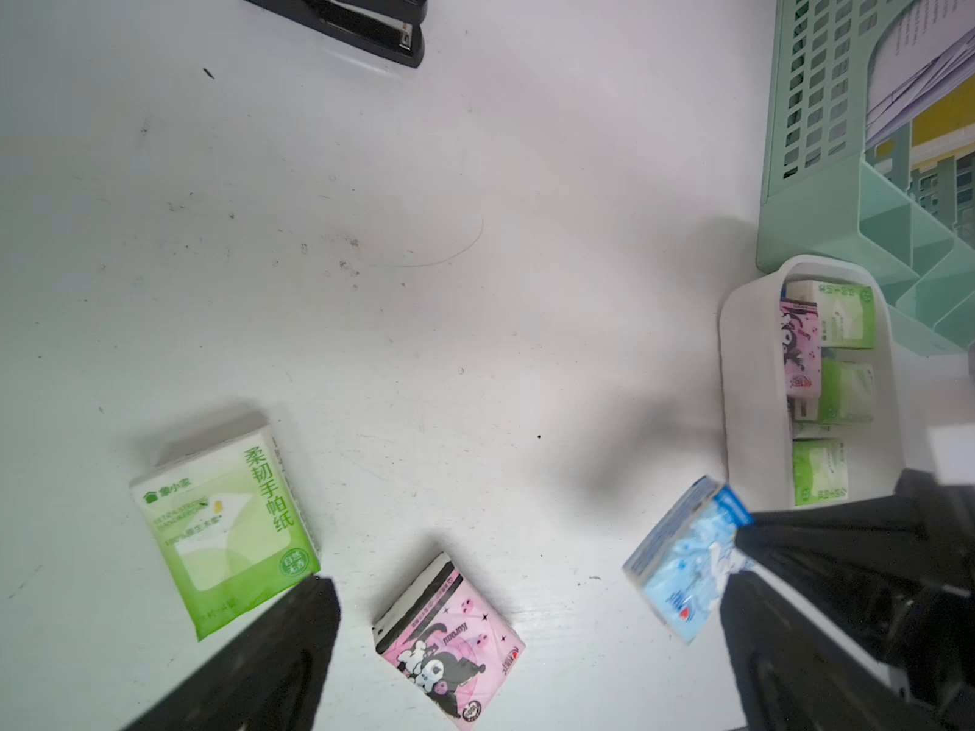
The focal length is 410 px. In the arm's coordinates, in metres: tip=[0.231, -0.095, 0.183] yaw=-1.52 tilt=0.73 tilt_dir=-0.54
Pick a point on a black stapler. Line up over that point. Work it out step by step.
Black stapler: at (379, 26)
Going straight down, the gripper lands at: (407, 481)
Error right in the picture ≈ -0.027 m
Error up in the picture ≈ 0.264 m
Picture right, in the arm's axes = (cos(yaw), sin(yaw)) = (cos(-1.52), sin(-1.52)) = (0.051, -0.999)
Picture up, in the arm's axes = (-sin(yaw), cos(yaw)) = (0.999, 0.051)
Move = error right × picture right + error up × picture up = -0.027 × (0.051, -0.999) + 0.264 × (0.999, 0.051) = (0.262, 0.040) m
Goal = tip + move = (0.231, -0.095) + (0.262, 0.040) = (0.493, -0.055) m
Length of the move = √(0.262² + 0.040²) = 0.265 m
Already lined up (within 0.02 m)? 0.265 ≥ 0.02, so no
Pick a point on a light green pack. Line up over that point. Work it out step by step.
Light green pack: at (217, 506)
Going straight down, the gripper lands at: (407, 481)
Error right in the picture ≈ -0.088 m
Error up in the picture ≈ -0.001 m
Picture right, in the arm's axes = (cos(yaw), sin(yaw)) = (cos(-1.52), sin(-1.52)) = (0.051, -0.999)
Picture up, in the arm's axes = (-sin(yaw), cos(yaw)) = (0.999, 0.051)
Move = error right × picture right + error up × picture up = -0.088 × (0.051, -0.999) + (-0.001) × (0.999, 0.051) = (-0.005, 0.088) m
Goal = tip + move = (0.231, -0.095) + (-0.005, 0.088) = (0.226, -0.007) m
Length of the move = √((-0.005)² + 0.088²) = 0.088 m
Already lined up (within 0.02 m)? 0.088 ≥ 0.02, so no
